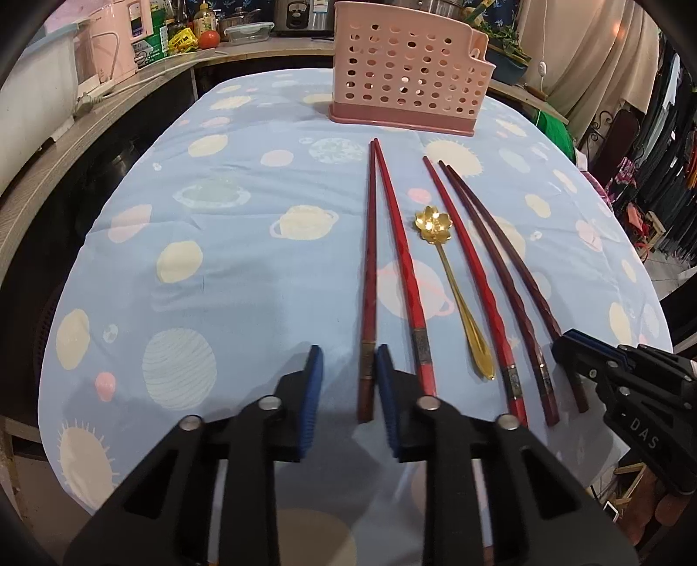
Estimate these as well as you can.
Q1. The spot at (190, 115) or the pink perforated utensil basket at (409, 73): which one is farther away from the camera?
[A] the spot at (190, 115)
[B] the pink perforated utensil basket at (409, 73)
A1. A

